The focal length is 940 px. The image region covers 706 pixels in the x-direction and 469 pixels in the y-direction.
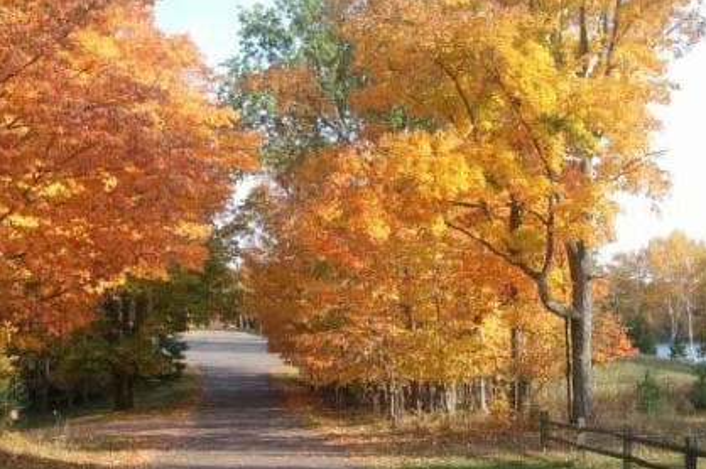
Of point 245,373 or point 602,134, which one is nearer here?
point 602,134

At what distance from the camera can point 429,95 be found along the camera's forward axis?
65.5 feet

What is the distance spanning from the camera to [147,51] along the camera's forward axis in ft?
54.1

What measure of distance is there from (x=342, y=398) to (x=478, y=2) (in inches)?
993

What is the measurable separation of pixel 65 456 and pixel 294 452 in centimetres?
524

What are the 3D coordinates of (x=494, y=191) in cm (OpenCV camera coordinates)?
(301, -92, 2028)

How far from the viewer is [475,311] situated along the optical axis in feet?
83.9

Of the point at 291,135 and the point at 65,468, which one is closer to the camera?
the point at 65,468

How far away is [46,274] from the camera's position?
14.5 m

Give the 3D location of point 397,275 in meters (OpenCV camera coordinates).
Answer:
(1.23, 1.14, 26.00)

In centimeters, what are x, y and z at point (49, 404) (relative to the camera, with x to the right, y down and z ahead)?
(-1490, 834, 4557)

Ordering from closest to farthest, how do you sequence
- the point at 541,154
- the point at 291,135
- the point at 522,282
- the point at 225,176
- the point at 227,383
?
1. the point at 225,176
2. the point at 541,154
3. the point at 522,282
4. the point at 291,135
5. the point at 227,383

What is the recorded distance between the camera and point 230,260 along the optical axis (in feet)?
137

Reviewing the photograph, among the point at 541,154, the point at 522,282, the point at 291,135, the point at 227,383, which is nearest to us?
the point at 541,154

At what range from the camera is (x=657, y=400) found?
30.8 meters

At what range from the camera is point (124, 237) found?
546 inches

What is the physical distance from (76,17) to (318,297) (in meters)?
15.3

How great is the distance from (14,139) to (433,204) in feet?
31.6

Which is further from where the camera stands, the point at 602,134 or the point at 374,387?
the point at 374,387

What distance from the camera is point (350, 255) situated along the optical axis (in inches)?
1027

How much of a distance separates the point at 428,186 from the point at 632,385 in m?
24.2

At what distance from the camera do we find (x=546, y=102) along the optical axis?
1870cm

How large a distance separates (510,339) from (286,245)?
10.1 meters
